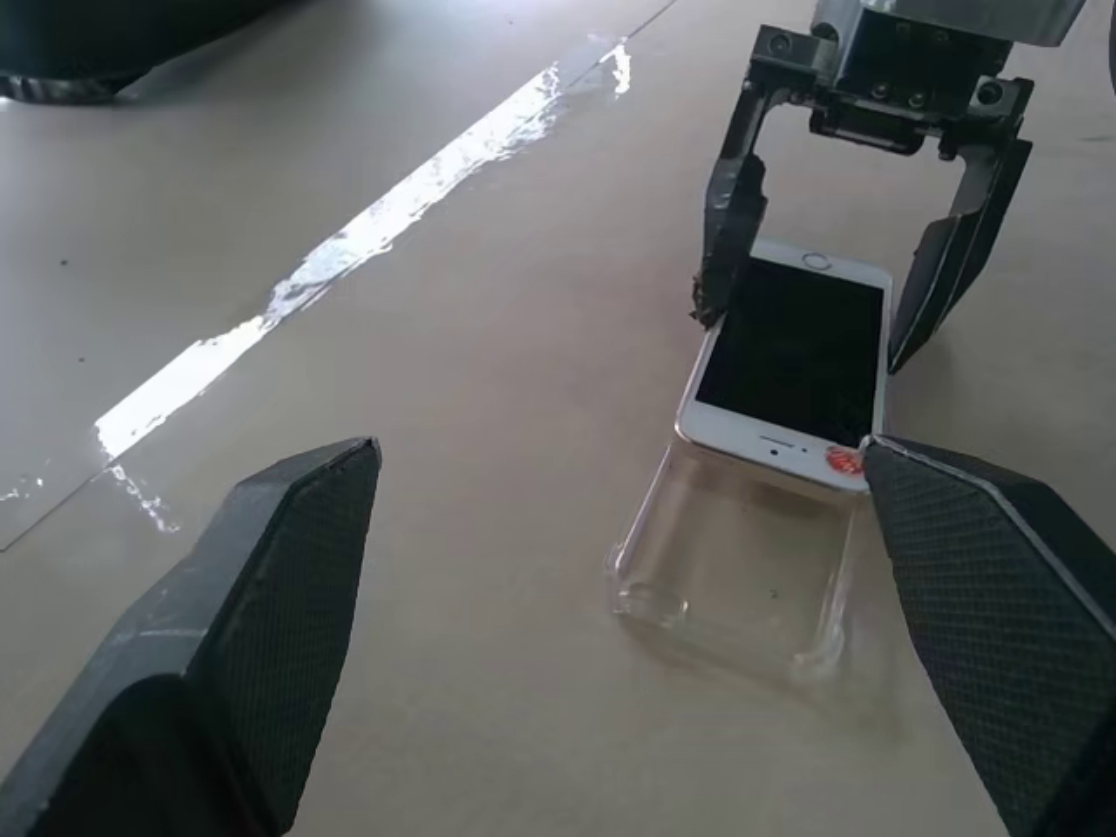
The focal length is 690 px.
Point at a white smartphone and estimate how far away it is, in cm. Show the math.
Position in the image: (785, 391)
Edge pixels: (710, 331), (884, 387)
Apparent size = √((884 - 710)² + (387 - 331)²) = 183 px
True size ≈ 5.5 cm
Depth = focal length × true size / apparent size = 690 × 5.5 / 183 = 20.7 cm
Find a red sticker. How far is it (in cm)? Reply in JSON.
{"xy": [843, 461], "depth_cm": 18.6}
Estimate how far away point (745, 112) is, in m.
0.213
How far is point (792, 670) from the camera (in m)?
0.165
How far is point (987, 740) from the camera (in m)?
0.071
